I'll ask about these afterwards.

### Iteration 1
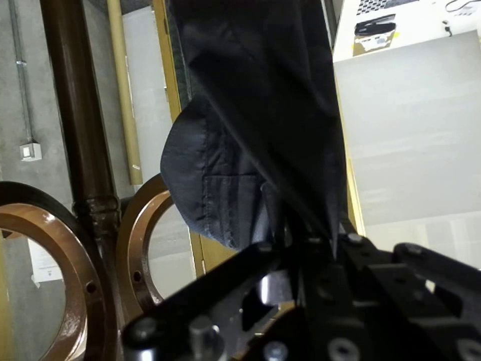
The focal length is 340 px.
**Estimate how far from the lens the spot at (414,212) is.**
2.06 metres.

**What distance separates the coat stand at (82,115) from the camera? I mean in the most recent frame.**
0.33 metres.


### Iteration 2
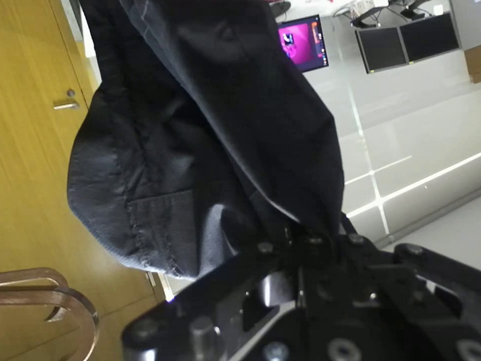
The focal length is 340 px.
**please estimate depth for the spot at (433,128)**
3.38 metres.

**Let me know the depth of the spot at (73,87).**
2.15 metres.


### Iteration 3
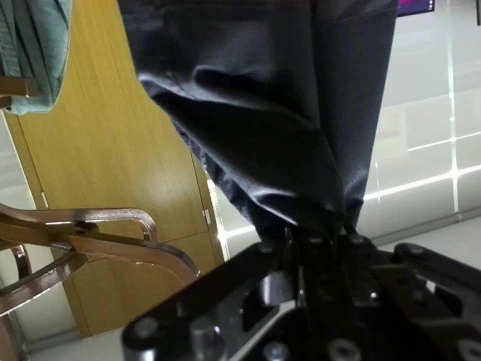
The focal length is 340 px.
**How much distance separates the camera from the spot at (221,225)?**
2.35 metres.

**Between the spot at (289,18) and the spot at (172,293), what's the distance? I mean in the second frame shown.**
2.16 metres.

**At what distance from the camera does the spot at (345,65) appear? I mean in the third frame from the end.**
2.15 metres.


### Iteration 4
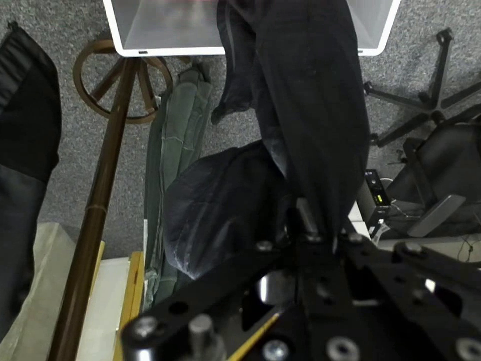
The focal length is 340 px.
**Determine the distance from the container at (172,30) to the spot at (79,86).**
0.36 metres.


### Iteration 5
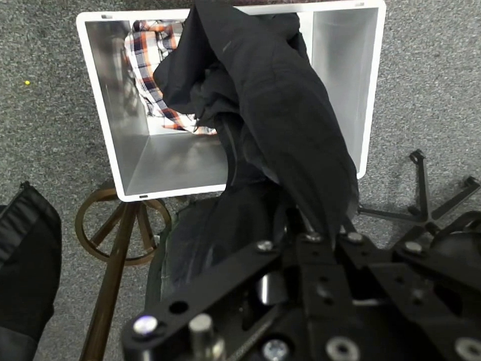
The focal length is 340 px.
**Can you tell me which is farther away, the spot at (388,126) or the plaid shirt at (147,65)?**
The spot at (388,126).

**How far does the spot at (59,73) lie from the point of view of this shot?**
1.35 metres.

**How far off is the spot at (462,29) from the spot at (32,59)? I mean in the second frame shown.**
3.80 metres.


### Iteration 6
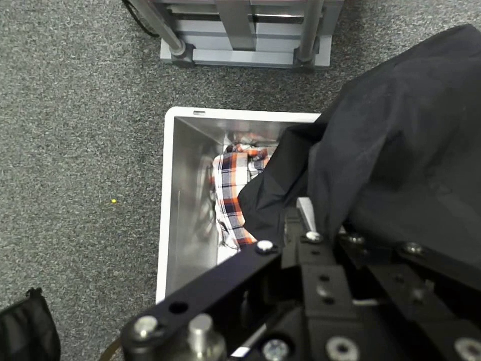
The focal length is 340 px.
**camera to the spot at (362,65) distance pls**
1.23 metres.

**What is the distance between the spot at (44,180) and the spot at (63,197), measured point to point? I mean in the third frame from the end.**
1.94 metres.

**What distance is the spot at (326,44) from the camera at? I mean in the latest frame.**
1.17 metres.

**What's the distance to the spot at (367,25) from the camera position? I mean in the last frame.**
1.23 metres.

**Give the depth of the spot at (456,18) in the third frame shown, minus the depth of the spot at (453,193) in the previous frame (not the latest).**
0.74 metres.

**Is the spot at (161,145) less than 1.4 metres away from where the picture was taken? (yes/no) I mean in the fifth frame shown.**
Yes.

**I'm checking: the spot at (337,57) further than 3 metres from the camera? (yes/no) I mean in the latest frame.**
No.

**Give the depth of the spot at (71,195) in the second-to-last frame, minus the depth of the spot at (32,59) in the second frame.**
-0.48 metres.

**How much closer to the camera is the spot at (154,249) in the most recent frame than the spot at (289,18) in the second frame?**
1.23 metres.

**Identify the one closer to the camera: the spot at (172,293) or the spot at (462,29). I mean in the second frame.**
The spot at (172,293).

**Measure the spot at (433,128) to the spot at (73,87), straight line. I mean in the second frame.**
3.20 metres.

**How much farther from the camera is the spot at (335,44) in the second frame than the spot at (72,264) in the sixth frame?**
1.58 metres.

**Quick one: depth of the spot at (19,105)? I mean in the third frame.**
0.41 metres.

